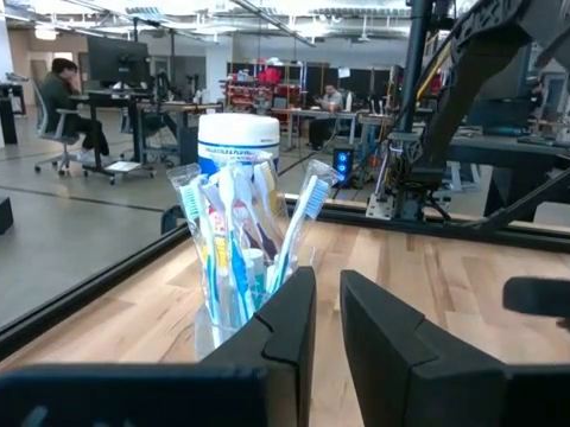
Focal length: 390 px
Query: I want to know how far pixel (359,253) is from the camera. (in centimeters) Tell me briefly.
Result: 63.3 centimeters or so.
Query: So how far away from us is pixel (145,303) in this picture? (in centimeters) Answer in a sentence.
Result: The camera is 45.2 centimeters from pixel (145,303).
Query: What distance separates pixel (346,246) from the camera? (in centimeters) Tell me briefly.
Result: Estimated at 65.8 centimeters.
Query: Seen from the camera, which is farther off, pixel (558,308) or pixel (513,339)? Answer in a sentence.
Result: It would be pixel (513,339).
